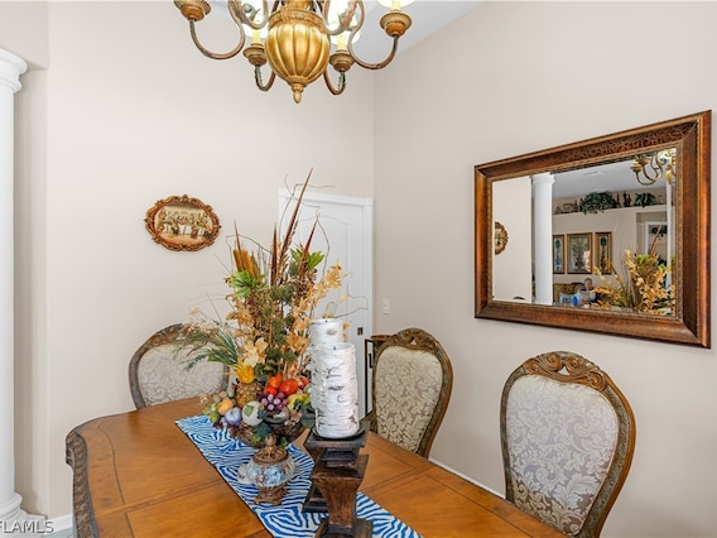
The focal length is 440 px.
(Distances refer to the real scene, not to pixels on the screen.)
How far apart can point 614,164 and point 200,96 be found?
8.59 ft

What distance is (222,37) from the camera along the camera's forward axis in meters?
3.14

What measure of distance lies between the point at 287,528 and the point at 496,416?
1.89 m

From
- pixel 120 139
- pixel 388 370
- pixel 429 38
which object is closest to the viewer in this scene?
pixel 388 370

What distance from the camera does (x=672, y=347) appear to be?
1967mm

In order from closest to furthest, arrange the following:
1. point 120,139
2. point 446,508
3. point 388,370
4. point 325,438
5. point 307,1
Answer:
point 325,438 < point 446,508 < point 307,1 < point 388,370 < point 120,139

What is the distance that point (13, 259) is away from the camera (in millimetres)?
2517

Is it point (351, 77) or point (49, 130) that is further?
point (351, 77)

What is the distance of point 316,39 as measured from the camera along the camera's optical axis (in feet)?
4.87

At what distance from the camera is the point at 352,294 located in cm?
381

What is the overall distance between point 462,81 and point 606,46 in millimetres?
976

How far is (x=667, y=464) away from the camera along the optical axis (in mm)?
1995

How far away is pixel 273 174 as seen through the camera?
3.35 meters

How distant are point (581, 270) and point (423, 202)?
52.3 inches

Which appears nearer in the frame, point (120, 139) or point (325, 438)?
point (325, 438)

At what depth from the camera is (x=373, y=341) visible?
3.38 meters

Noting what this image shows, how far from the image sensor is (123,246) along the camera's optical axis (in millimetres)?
2765

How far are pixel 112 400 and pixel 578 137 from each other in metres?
3.13

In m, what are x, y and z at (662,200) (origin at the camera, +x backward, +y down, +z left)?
(-2.00, -0.32, -1.40)

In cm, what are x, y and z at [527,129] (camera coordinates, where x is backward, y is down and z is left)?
(-260, -83, -101)

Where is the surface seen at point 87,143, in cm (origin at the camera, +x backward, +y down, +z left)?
(-265, -75, 161)

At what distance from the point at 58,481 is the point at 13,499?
0.21 meters

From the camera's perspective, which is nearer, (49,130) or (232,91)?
(49,130)
